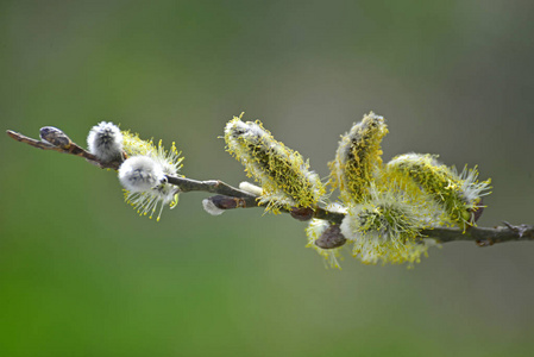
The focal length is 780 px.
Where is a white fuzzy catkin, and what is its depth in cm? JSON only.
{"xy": [140, 174], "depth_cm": 20.3}
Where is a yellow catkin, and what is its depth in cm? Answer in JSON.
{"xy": [358, 158], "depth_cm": 22.0}
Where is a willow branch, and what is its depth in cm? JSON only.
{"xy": [295, 212], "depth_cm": 22.1}
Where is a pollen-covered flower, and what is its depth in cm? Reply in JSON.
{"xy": [441, 186], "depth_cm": 23.2}
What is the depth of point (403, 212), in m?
0.225
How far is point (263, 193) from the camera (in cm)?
22.1
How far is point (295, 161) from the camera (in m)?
0.222
